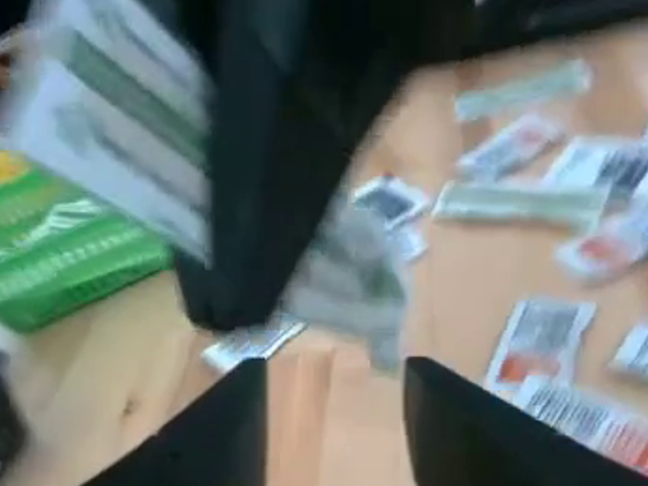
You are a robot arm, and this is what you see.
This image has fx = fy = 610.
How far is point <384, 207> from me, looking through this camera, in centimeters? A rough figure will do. Estimated at 37 centimeters.
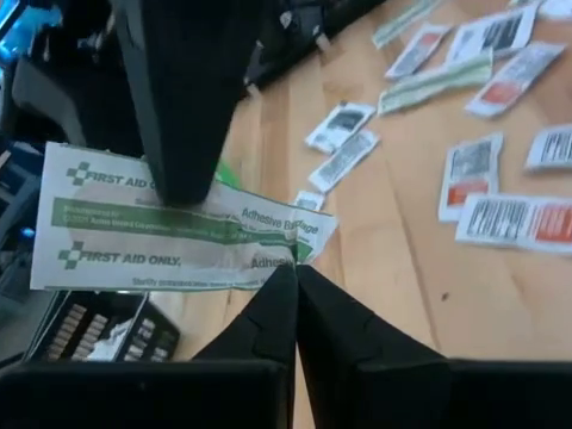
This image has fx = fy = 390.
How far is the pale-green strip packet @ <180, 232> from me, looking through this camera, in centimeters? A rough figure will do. Estimated at 11 centimeters.
